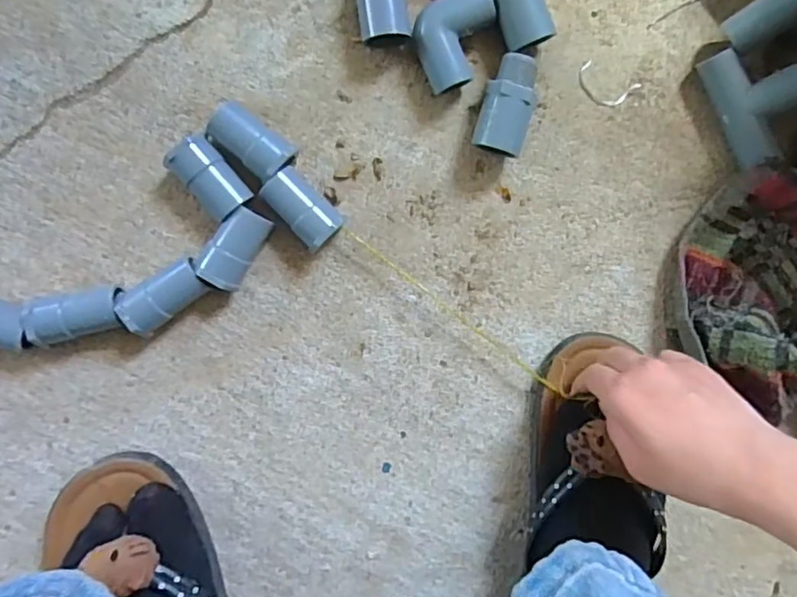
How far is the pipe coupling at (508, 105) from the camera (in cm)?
39.8
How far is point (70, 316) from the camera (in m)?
0.361
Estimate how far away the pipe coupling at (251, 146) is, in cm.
38.3
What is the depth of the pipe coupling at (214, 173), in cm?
38.1
